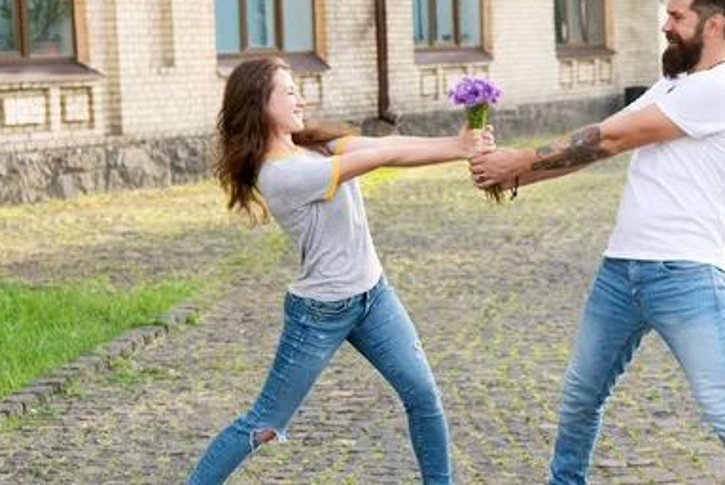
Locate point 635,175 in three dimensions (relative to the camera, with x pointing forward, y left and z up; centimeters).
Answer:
(464, -77, 19)

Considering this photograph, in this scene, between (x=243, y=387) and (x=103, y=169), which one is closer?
(x=243, y=387)

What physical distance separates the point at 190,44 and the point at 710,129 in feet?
44.3

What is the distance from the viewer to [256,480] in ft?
19.2

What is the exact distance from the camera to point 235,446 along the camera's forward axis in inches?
195

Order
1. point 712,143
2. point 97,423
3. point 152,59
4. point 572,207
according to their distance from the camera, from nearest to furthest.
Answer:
1. point 712,143
2. point 97,423
3. point 572,207
4. point 152,59

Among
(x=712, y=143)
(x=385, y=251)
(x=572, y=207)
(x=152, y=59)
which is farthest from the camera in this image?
(x=152, y=59)

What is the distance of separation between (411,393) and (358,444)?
1.40m

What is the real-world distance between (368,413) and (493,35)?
16872 mm

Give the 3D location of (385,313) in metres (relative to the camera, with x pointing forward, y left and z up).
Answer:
(4.92, -0.07, -0.21)

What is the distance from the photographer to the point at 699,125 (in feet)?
14.6

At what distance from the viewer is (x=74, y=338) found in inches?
329

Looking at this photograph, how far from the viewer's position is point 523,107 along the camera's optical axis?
23669mm

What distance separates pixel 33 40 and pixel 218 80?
8.23ft

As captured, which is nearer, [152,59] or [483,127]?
[483,127]

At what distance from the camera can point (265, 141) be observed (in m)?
4.80

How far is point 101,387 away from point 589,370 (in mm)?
3255

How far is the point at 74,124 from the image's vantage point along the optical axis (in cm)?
1620

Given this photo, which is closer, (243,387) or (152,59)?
(243,387)

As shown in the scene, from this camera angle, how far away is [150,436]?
656cm

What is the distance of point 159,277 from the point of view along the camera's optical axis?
35.0 feet

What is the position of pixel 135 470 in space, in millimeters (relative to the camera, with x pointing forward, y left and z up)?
(6049, 833, -837)

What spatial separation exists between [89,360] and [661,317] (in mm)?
3952
